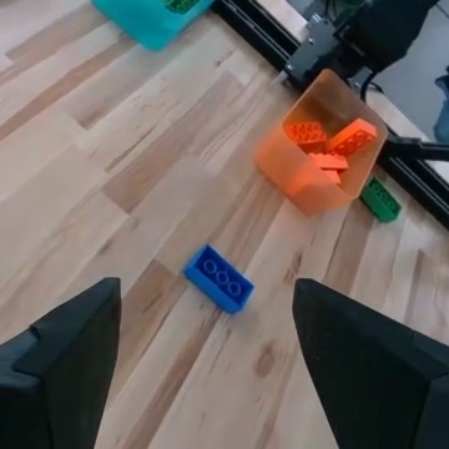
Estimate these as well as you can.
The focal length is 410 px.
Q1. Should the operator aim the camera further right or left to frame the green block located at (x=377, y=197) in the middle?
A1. right

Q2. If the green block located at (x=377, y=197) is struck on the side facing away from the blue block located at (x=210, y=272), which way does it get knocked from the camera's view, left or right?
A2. left

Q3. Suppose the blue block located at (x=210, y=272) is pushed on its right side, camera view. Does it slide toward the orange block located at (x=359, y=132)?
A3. no

